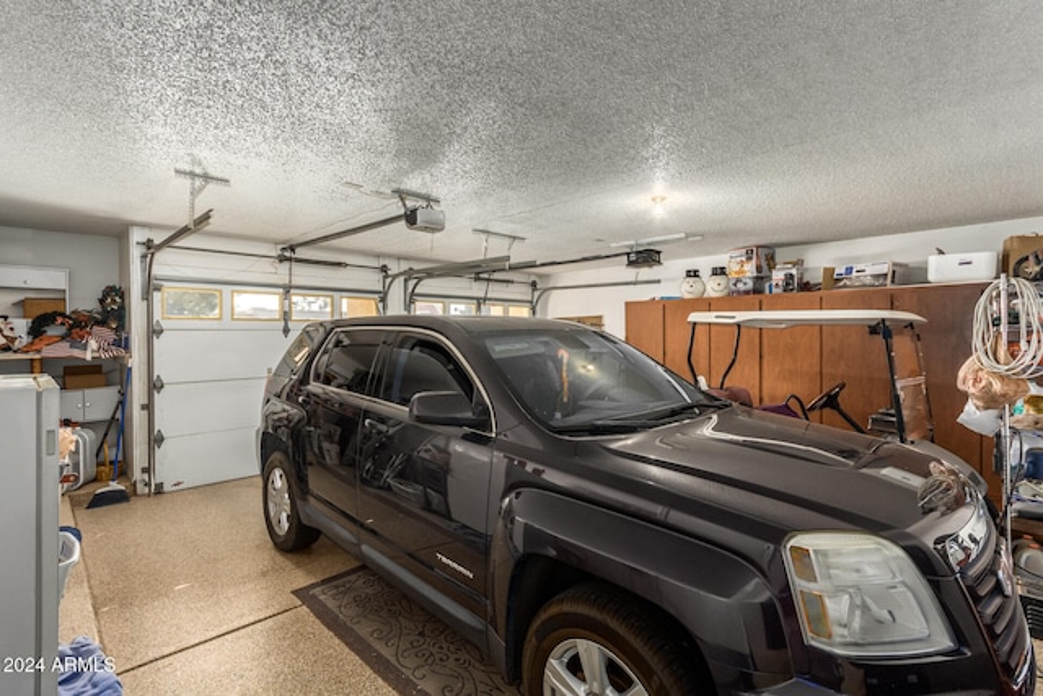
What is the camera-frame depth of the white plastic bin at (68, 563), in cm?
130.7
